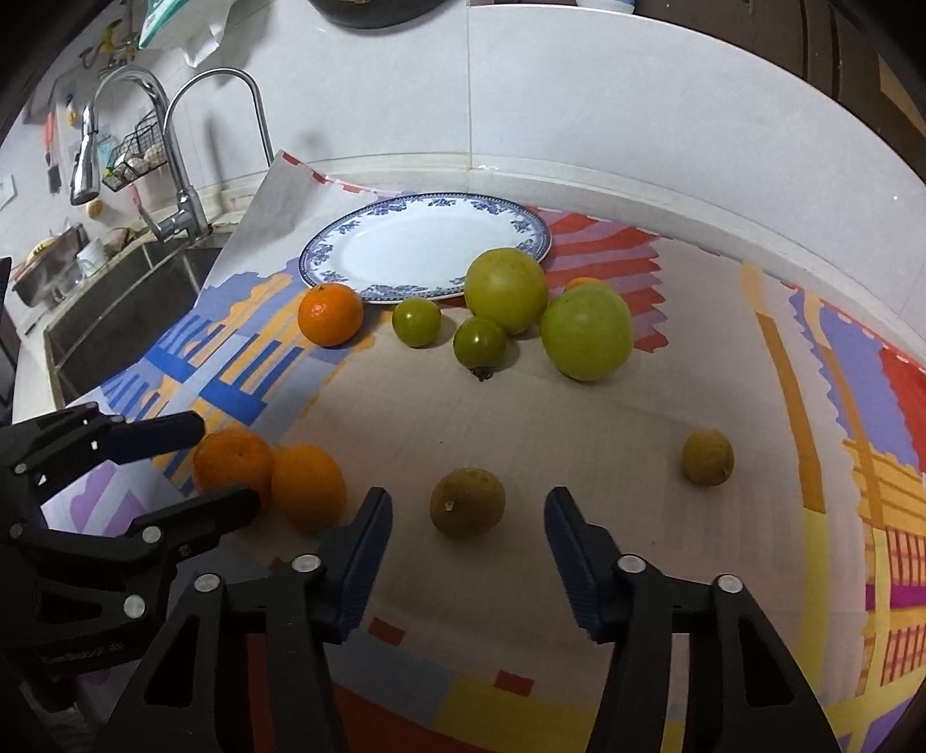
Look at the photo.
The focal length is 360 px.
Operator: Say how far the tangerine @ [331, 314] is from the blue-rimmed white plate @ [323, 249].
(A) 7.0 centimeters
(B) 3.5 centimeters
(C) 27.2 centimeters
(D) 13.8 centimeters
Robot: (D)
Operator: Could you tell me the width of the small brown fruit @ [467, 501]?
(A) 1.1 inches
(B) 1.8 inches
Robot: (A)
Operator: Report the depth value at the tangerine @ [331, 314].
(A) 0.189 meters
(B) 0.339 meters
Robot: (A)
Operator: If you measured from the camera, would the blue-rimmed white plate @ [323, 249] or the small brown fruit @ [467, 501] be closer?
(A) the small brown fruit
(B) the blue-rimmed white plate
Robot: (A)
